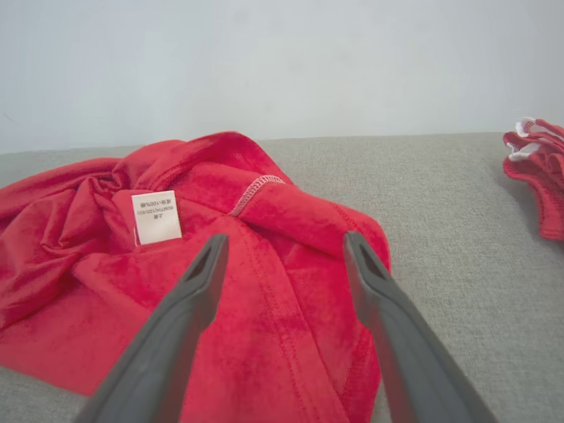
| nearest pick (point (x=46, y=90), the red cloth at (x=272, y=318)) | red cloth at (x=272, y=318) |
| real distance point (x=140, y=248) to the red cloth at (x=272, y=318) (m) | 0.098 |
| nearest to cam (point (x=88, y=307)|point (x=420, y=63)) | point (x=88, y=307) |
